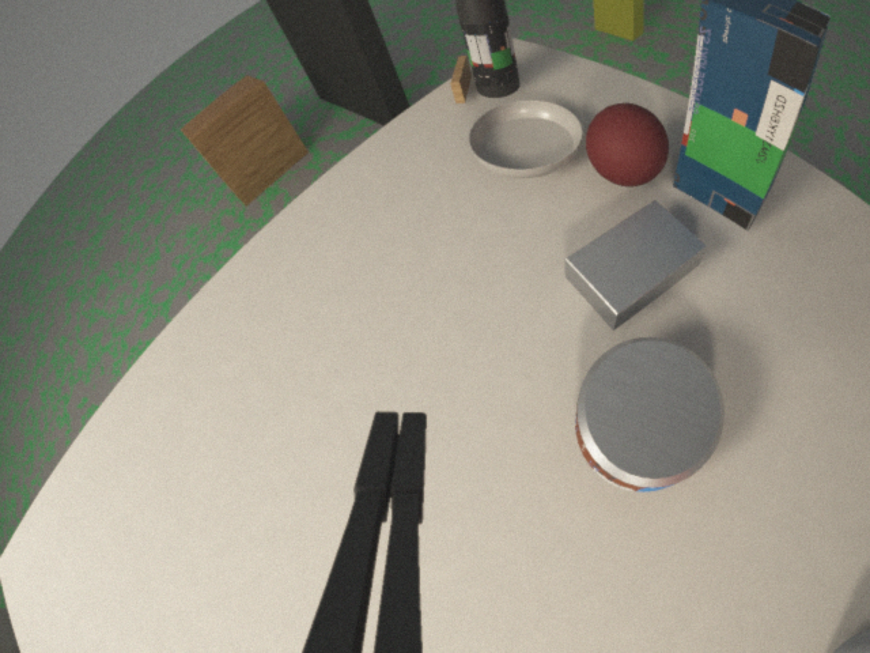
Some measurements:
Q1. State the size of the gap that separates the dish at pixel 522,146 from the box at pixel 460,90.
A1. 2.1 in

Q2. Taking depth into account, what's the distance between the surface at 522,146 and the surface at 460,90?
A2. 4.1 in

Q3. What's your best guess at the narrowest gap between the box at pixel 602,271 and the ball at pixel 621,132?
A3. 0.7 in

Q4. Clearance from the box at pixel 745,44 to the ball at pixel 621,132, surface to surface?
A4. 0.3 in

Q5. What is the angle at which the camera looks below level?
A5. 59 degrees

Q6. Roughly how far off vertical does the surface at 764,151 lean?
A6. 0 degrees

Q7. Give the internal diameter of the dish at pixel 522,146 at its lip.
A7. 3.9 in

